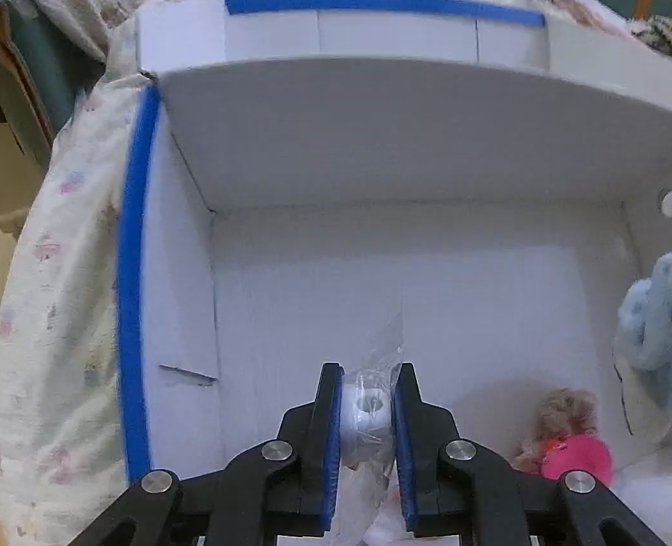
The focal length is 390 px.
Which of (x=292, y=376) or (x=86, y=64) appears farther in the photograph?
(x=86, y=64)

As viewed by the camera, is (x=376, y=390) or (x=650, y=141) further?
(x=650, y=141)

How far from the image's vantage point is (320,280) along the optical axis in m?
0.24

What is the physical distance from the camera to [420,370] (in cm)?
22.5

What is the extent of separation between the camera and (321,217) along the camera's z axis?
0.824 feet

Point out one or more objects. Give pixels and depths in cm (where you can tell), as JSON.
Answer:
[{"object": "clear plastic bag", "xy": [363, 475]}, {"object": "small doll", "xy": [566, 444], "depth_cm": 18.1}, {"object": "white cardboard box", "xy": [434, 142], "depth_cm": 19.7}]

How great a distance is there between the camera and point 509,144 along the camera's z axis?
0.20 meters

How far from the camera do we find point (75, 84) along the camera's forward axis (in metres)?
0.38

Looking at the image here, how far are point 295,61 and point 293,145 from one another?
0.06 meters

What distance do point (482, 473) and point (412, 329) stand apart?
0.541 ft

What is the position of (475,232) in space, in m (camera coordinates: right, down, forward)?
(0.094, -0.028, 0.254)

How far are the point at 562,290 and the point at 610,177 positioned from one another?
0.09 metres

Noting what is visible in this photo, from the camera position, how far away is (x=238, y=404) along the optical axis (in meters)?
0.21

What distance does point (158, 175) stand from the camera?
0.14 meters

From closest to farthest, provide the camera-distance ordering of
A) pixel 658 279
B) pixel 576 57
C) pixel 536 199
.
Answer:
pixel 658 279 < pixel 536 199 < pixel 576 57

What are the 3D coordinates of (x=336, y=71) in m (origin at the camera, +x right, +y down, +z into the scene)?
(-0.001, -0.082, 0.146)

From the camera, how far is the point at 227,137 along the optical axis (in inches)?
6.93

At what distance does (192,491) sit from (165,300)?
90 mm
